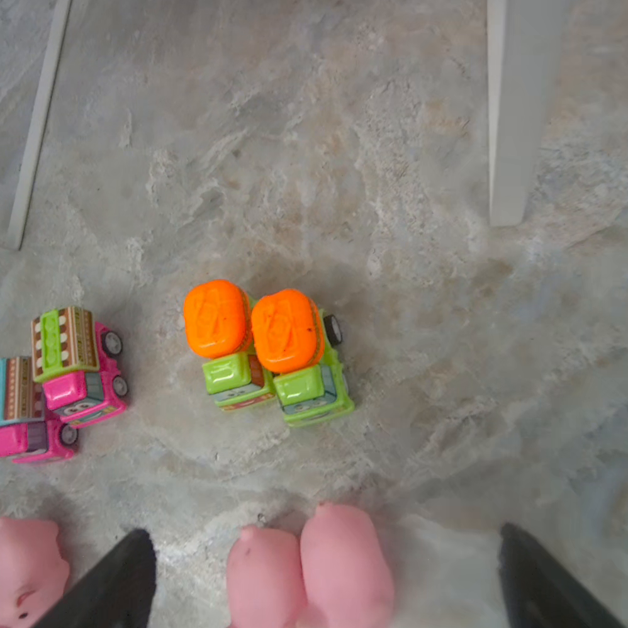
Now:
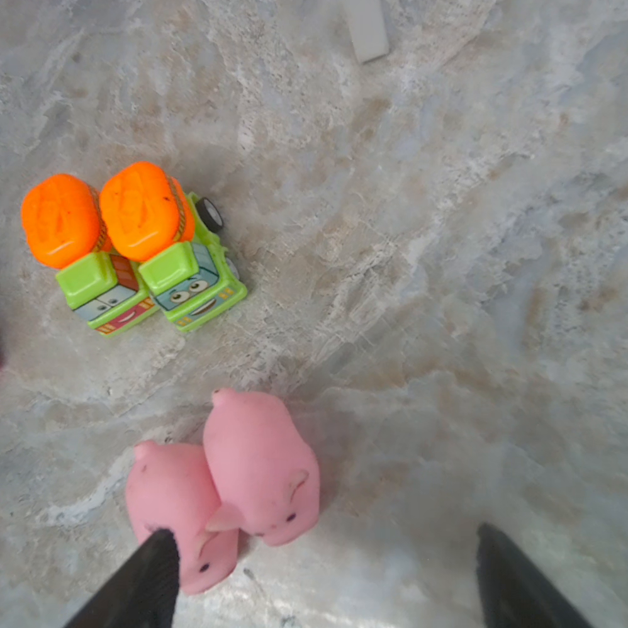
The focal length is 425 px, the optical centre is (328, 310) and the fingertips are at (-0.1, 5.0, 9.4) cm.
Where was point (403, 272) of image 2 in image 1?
[499, 429]
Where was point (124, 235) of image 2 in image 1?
[269, 352]
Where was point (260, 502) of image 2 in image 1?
[344, 616]
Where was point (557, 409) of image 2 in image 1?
[627, 602]
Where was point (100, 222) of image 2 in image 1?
[248, 329]
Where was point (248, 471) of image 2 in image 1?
[337, 584]
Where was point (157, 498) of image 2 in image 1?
[254, 583]
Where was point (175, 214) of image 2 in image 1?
[314, 343]
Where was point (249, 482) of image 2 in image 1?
[337, 595]
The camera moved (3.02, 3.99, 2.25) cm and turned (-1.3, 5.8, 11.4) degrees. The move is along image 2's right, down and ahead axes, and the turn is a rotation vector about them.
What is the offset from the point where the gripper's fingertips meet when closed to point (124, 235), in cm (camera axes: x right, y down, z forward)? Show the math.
Same point in image 1: (269, 352)
Lens distortion: small
Without the rotation = (269, 352) rotated by (1.3, -5.8, -11.4) degrees = (234, 358)
Shift in y = 358 - 235 = 123 px
Pixels from centre = 358 - 310 = 48 px
Depth = (focal length · move down - pixels from centre · move ahead) / shift = (425 · 3.99 - 48 · 2.25) / 123 = (1695.75 - 108) / 123 = 1587.75 / 123 = 12.9 cm
Right of the camera ≈ -6.1 cm
Down from the camera ≈ -2.1 cm
From the fingertips = (right, down, depth) - fingertips = (-6.1, -2.1, 12.9) - (-0.1, 5.0, 9.4) = (-6.0, -7.1, 3.5) cm
Would closing now pinch that exact spot? no
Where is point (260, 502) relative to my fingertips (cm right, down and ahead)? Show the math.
Same point in image 1: (344, 616)
Lens distortion: small
Without the rotation = (344, 616) rotated by (1.3, -5.8, -11.4) degrees = (359, 595)
Shift in x = 359 - 260 = 99 px
Pixels from centre = 359 - 328 = 31 px
Depth = (focal length · move right - pixels from centre · move ahead) / shift = (425 · 3.02 - 31 · 2.25) / 99 = (1283.5 - 69.75) / 99 = 1213.75 / 99 = 12.3 cm
Right of the camera ≈ -1.9 cm
Down from the camera ≈ 5.2 cm
From the fingertips = (right, down, depth) - fingertips = (-1.9, 5.2, 12.3) - (-0.1, 5.0, 9.4) = (-1.8, 0.2, 2.9) cm
Would closing now pinch that exact spot? no
